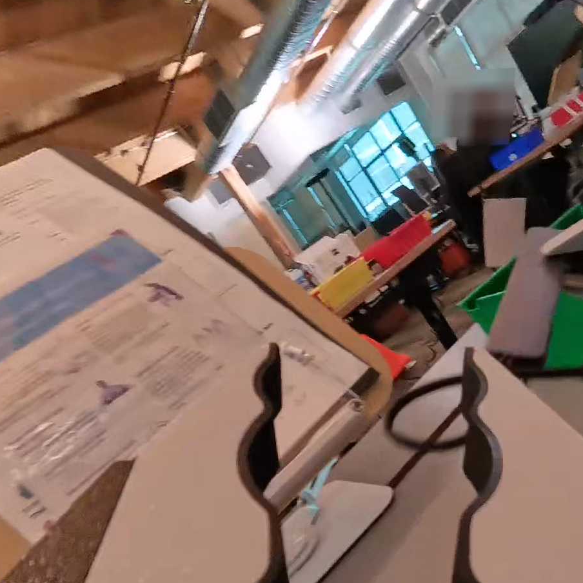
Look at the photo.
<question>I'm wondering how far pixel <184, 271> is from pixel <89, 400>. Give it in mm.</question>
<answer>157</answer>
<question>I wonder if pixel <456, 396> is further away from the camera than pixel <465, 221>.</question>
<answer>Nope.</answer>
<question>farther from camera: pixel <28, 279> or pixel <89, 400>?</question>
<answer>pixel <28, 279></answer>
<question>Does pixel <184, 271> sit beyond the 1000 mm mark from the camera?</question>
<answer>Nope.</answer>
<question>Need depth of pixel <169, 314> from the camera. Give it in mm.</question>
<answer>495</answer>
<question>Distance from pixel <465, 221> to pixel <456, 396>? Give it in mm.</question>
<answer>3540</answer>
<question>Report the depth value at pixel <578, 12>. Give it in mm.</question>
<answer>1008</answer>
